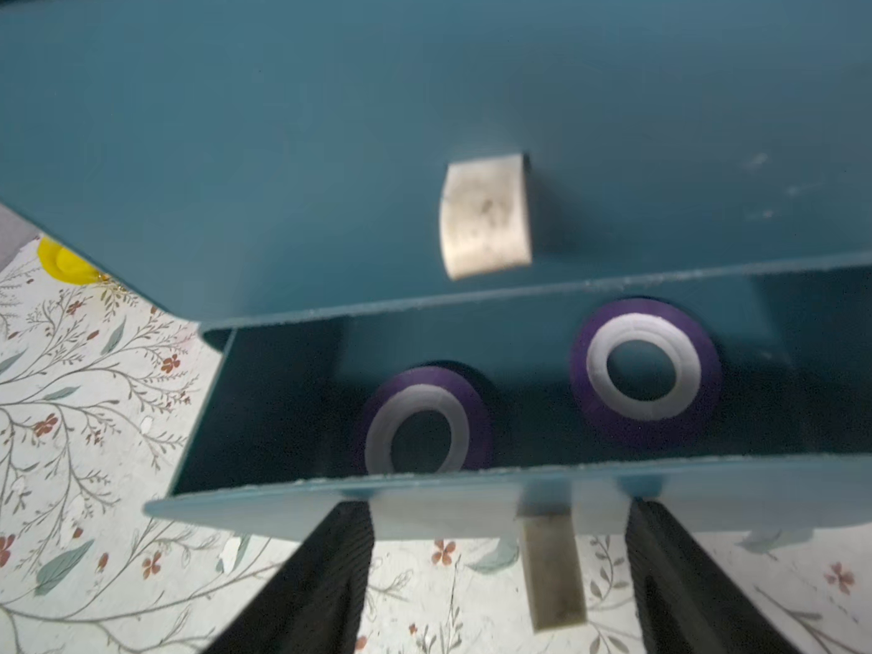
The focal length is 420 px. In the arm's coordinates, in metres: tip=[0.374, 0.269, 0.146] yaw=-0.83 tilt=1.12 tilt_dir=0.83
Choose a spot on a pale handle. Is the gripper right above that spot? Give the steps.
Pale handle: at (550, 569)
Going straight down, the gripper lands at: (511, 540)
Error right in the image: about 0.009 m
Error up in the image: about -0.006 m
Image right, in the arm's axes = (cos(yaw), sin(yaw)) = (cos(-0.83), sin(-0.83)) = (0.675, -0.738)
Image up, in the arm's axes = (-sin(yaw), cos(yaw)) = (0.738, 0.675)
Move = error right * image right + error up * image up = 0.009 * (0.675, -0.738) + (-0.006) * (0.738, 0.675) = (0.002, -0.011) m
New position = tip + move = (0.374, 0.269) + (0.002, -0.011) = (0.376, 0.258) m
Distance to move = sqrt(0.002^2 + (-0.011)^2) = 0.011 m
Lined up (within 0.02 m)? 0.011 < 0.02, so yes
